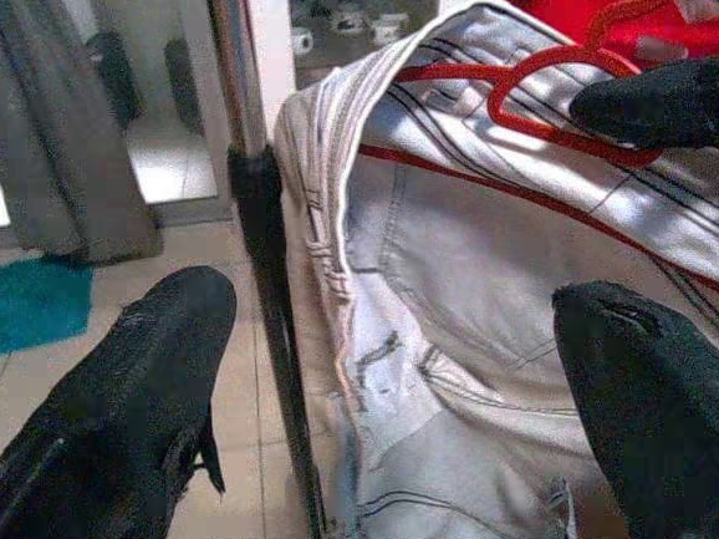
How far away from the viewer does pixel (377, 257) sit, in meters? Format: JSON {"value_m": 0.355}
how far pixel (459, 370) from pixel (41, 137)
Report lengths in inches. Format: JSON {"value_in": 40.6}
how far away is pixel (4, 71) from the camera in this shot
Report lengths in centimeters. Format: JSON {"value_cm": 89.9}
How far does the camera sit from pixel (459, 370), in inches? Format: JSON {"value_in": 14.0}
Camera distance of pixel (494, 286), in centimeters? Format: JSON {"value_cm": 32.2}
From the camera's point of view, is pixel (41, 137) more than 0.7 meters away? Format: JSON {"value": true}
